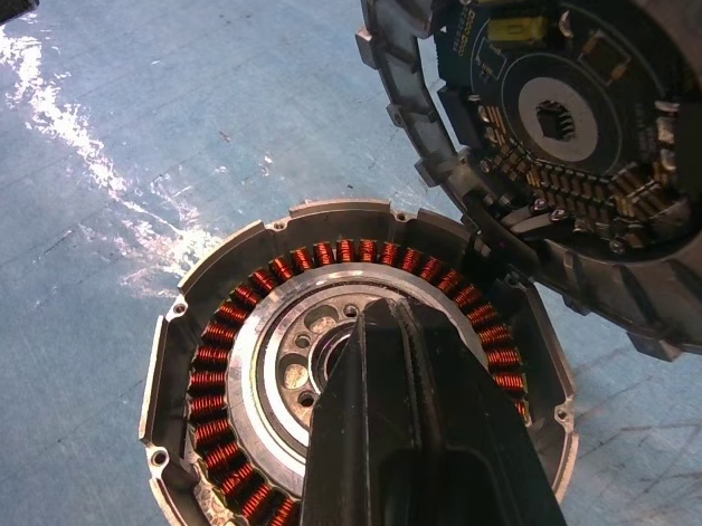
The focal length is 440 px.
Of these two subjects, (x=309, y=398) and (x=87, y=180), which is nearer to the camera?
(x=309, y=398)

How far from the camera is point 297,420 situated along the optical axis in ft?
0.329

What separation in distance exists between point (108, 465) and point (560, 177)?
14.0 centimetres

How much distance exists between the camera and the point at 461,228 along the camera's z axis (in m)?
0.117

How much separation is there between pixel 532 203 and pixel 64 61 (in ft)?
0.876

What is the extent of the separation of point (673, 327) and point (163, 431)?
0.341 feet

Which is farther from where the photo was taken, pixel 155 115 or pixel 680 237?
pixel 155 115

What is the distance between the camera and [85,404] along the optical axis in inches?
5.33

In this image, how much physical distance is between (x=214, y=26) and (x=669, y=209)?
0.252 metres

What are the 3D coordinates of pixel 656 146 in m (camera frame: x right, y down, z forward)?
(0.044, -0.017, 0.063)

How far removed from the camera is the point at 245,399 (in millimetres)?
102

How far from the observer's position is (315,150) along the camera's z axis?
190 mm

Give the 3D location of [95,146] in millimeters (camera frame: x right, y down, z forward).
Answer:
(-118, -54, 200)

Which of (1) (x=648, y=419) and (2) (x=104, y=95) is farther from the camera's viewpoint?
(2) (x=104, y=95)

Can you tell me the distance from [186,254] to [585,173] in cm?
13.7

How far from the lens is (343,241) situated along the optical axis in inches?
4.84

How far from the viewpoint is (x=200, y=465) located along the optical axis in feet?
0.317

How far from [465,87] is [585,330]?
0.287 ft

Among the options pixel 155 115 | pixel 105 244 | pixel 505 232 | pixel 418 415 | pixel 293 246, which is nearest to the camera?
pixel 418 415

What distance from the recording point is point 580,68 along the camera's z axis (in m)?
0.065

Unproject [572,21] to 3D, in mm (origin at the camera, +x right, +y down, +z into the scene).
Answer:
(31, -34, 61)

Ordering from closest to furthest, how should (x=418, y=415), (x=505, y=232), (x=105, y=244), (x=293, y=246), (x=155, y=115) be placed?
(x=418, y=415) → (x=505, y=232) → (x=293, y=246) → (x=105, y=244) → (x=155, y=115)

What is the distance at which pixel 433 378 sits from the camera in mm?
68
